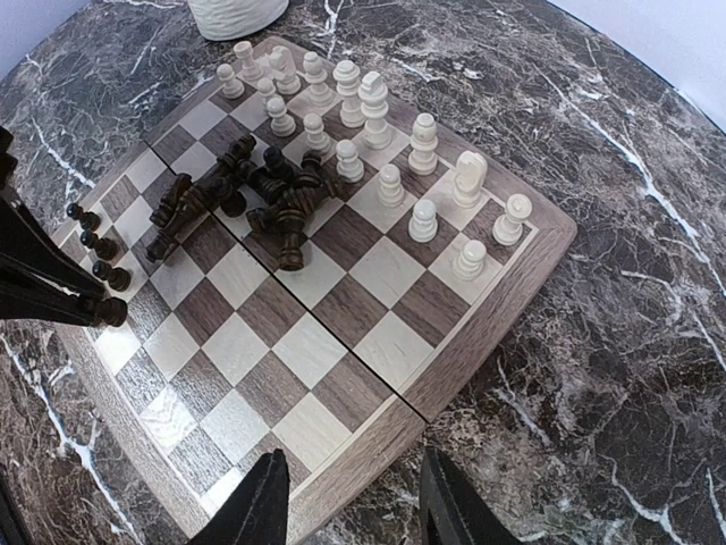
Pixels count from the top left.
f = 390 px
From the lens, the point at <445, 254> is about 207 millimeters away.
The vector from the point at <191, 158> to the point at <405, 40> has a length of 211 millimeters.
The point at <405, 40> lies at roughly 303 millimeters from the camera.
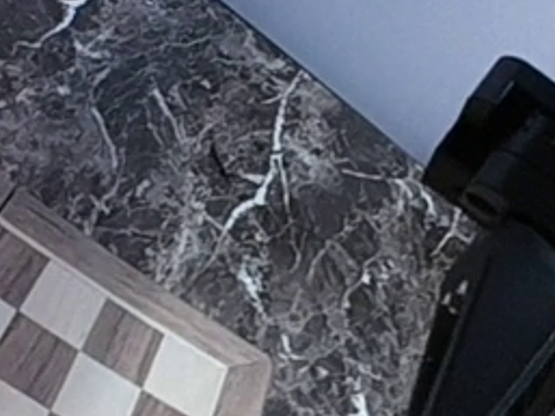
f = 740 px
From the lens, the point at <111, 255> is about 324 millimeters away.
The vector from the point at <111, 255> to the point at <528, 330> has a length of 226 millimeters.
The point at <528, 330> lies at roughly 134 millimeters from the camera.
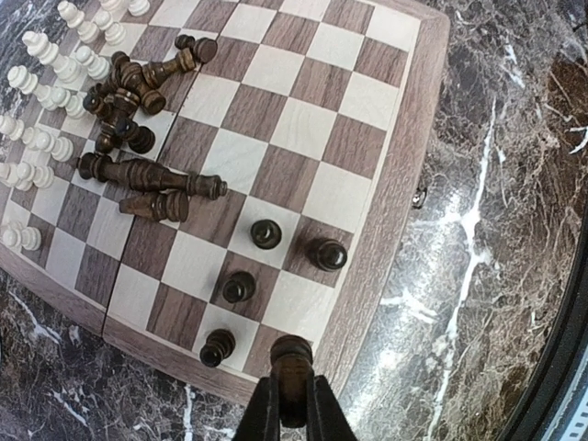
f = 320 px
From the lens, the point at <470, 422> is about 171 millimeters away.
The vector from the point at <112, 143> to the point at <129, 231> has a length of 53 millimeters.
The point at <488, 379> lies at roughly 174 millimeters from the camera.
